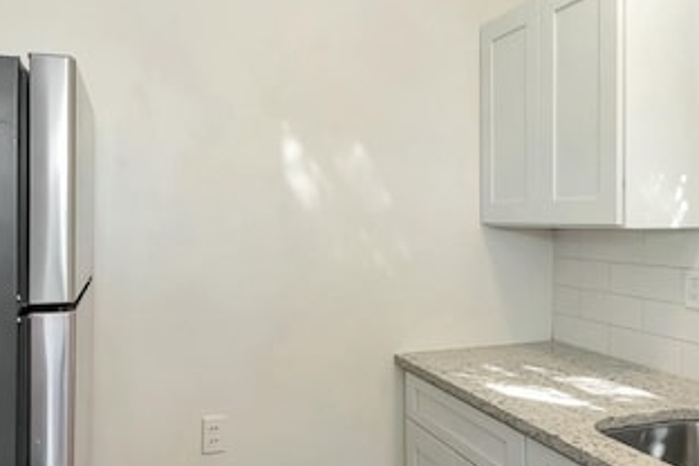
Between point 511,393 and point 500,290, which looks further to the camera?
point 500,290

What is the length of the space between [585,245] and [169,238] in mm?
1431

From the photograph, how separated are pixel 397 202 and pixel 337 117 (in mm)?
360

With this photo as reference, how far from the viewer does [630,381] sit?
1.93 meters

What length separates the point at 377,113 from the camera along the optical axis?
2.38 meters

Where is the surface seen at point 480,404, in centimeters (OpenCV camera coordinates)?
(35, 45, 179)

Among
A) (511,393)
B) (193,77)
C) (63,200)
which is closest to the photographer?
(63,200)

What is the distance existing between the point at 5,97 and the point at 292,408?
1.35 m

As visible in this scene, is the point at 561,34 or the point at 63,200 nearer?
the point at 63,200

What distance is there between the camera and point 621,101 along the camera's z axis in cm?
181

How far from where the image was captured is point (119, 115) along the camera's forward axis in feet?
6.90

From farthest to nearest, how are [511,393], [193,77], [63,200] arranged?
[193,77] > [511,393] > [63,200]

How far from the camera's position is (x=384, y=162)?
7.83 ft

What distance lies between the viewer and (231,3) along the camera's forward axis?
222 centimetres

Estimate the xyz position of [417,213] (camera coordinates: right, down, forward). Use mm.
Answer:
(247, -67, 2428)

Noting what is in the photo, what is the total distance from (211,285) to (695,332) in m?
1.47

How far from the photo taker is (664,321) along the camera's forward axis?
206 cm

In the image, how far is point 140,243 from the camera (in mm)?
2122

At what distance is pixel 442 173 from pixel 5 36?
1428 mm

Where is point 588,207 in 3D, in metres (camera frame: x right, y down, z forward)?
(0.68, -0.07, 1.92)

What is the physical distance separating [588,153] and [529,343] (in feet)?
2.93

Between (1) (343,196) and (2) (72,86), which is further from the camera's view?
(1) (343,196)

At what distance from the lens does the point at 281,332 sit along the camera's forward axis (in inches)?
89.6
